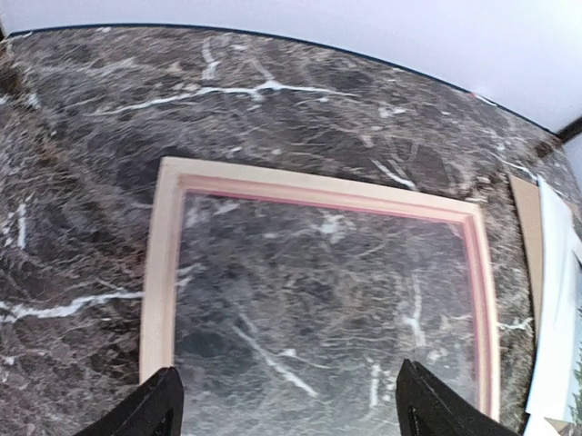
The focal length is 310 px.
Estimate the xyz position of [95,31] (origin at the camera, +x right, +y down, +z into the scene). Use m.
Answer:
(-0.222, -0.222, 0.276)

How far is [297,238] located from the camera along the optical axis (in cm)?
25.7

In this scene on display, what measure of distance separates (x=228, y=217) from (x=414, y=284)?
180 millimetres

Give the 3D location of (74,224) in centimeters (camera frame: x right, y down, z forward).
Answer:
(-16.4, 0.4, 20.7)

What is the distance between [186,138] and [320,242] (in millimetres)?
147

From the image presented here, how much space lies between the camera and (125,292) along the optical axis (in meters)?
0.203

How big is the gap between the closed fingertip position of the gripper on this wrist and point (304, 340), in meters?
0.142

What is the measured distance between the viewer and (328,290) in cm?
24.8

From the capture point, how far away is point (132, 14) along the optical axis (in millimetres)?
297

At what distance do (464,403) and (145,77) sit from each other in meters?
0.338

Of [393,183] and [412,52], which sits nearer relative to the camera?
[393,183]

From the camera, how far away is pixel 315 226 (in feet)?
0.869

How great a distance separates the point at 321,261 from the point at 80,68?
312 millimetres

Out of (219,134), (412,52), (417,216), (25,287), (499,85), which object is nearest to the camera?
(25,287)

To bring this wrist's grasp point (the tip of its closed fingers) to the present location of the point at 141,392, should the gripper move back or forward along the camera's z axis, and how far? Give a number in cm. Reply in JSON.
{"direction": "back", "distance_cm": 2.1}

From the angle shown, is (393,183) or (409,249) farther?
(393,183)

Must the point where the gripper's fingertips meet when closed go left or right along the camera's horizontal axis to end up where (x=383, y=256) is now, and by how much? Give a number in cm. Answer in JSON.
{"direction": "right", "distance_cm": 8.9}

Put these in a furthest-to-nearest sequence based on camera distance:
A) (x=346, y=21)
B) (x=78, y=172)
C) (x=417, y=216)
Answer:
1. (x=346, y=21)
2. (x=417, y=216)
3. (x=78, y=172)

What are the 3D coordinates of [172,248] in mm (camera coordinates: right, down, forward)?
(-83, 22, 224)

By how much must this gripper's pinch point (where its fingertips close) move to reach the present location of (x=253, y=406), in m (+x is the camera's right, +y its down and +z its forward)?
(-0.024, 0.083, 0.107)

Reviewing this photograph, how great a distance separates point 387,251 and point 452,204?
118mm

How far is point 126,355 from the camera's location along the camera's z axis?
188 mm

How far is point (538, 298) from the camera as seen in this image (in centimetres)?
32.0

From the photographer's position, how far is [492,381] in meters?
0.255

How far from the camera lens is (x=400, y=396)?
8.8cm

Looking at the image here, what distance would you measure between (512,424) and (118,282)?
1.477 ft

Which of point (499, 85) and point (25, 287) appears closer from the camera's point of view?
point (25, 287)
